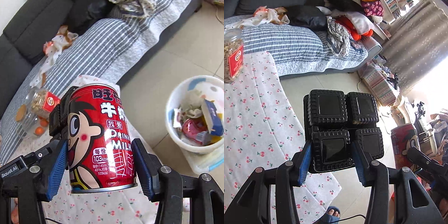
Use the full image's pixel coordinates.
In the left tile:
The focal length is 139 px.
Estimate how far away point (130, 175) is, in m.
0.085
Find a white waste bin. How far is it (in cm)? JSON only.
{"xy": [173, 127], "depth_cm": 29.2}
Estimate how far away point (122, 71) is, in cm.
71.1
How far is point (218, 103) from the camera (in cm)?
29.9
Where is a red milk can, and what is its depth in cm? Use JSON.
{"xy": [100, 135], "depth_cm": 9.0}
